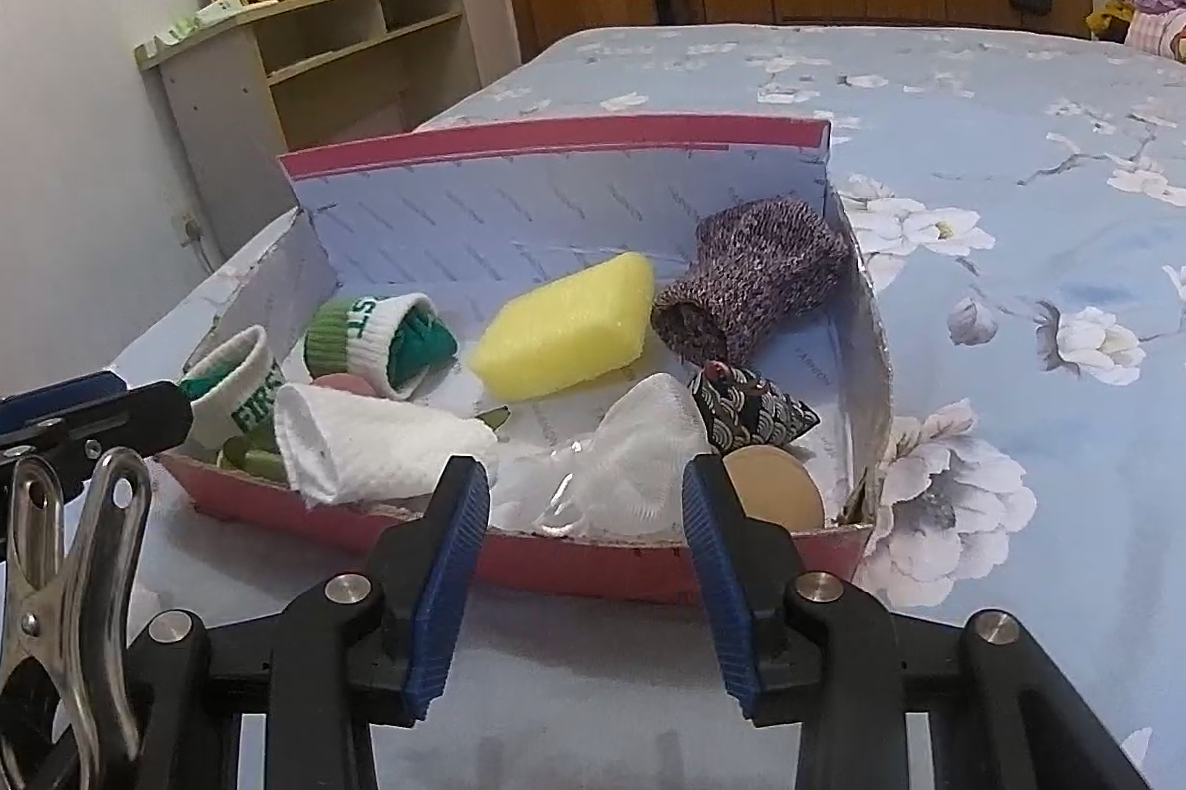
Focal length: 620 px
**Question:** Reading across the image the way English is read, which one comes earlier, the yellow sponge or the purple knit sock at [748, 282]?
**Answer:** the yellow sponge

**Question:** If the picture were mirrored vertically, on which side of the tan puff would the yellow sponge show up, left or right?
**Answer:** left

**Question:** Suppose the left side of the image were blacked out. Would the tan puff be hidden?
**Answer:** no

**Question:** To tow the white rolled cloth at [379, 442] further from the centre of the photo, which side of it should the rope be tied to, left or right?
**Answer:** left

